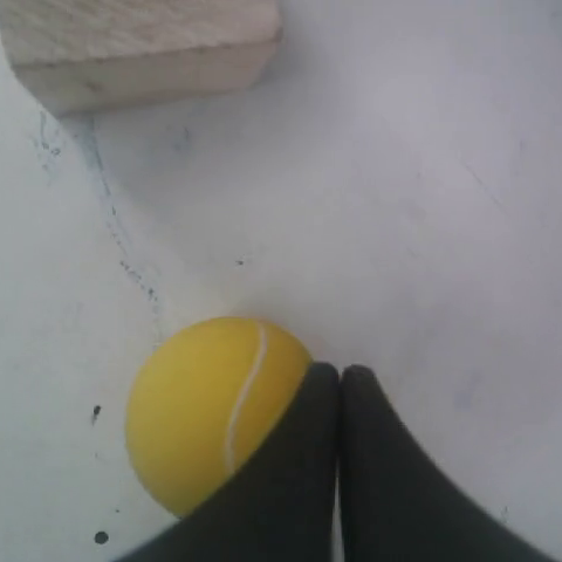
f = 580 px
range to the light wooden cube seen at (88, 55) from gripper tips: 3.6 inches
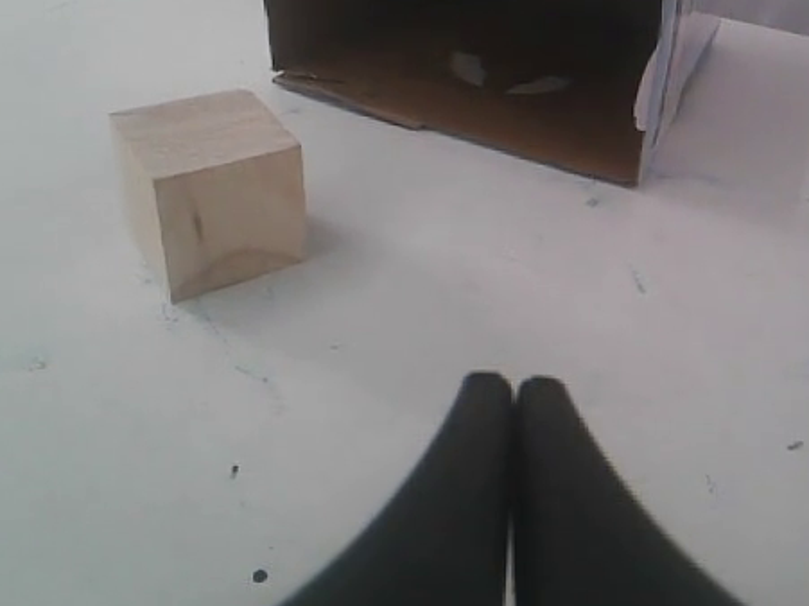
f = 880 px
range to the light wooden cube seen at (212, 165) from gripper tips: 10.5 inches
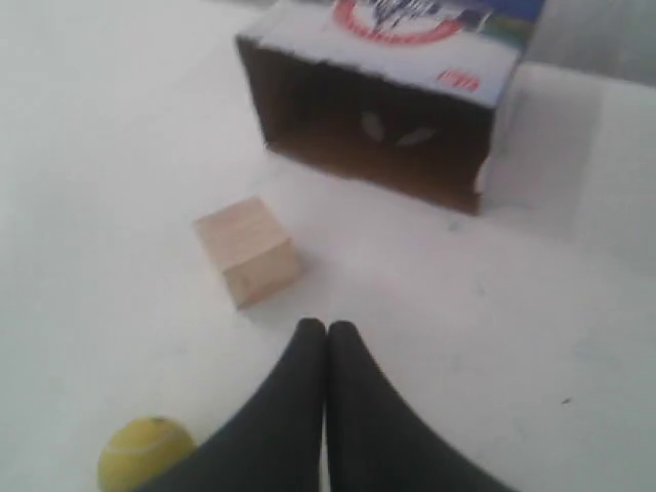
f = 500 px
range to the light wooden cube seen at (249, 246) from gripper tips: 10.8 inches
